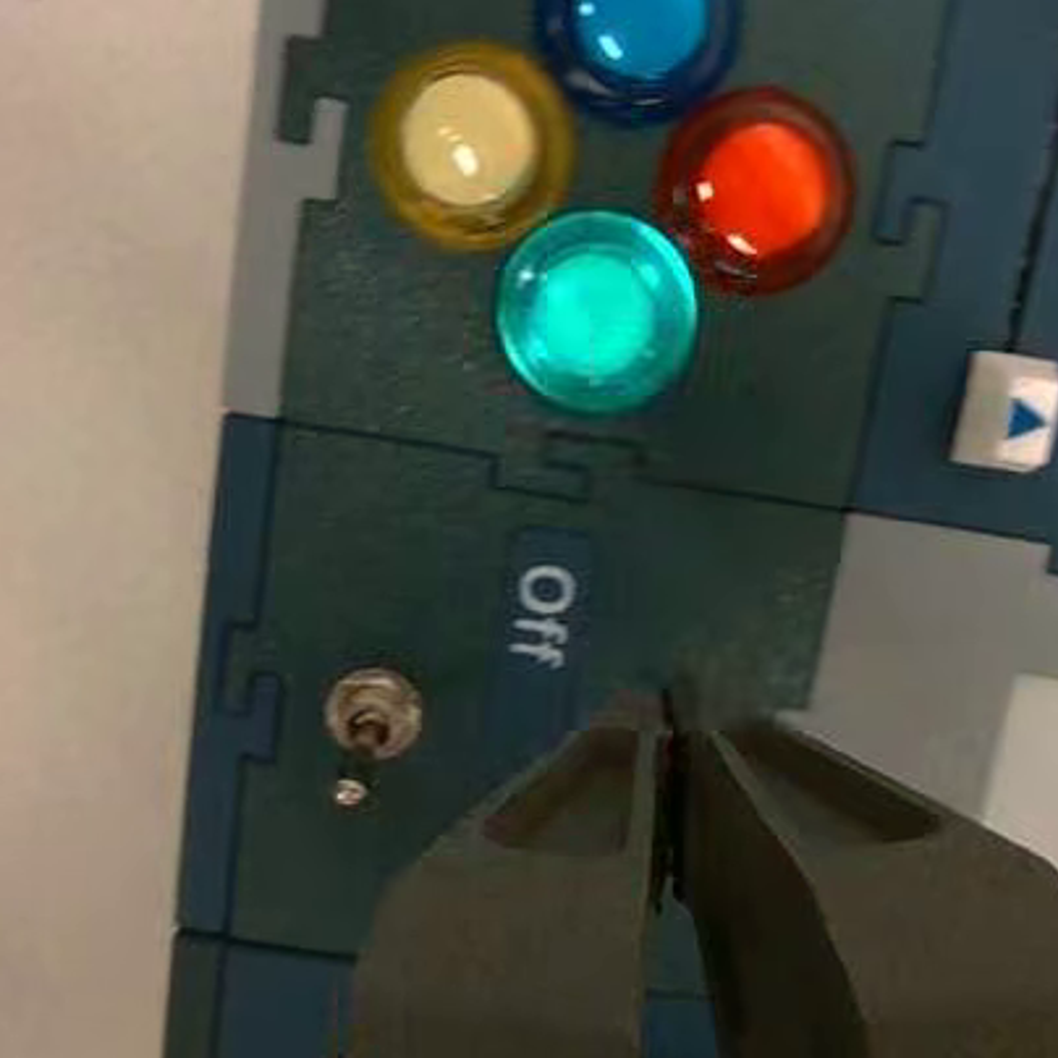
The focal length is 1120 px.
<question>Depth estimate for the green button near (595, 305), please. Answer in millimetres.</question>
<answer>180 mm</answer>
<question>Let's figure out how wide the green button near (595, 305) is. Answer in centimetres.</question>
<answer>3.3 cm</answer>
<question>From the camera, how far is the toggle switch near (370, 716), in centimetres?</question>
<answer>20.0 cm</answer>
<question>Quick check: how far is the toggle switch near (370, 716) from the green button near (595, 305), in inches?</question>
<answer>3.3 in</answer>
